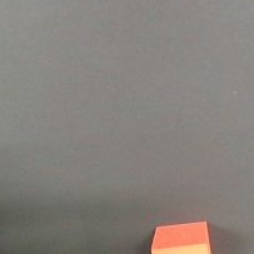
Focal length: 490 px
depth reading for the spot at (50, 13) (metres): 0.552
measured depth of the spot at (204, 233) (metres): 0.544
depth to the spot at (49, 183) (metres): 0.593
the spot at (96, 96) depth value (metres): 0.563
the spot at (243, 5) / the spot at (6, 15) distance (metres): 0.269
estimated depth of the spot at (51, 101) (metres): 0.572
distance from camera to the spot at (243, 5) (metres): 0.518
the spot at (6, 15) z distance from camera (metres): 0.560
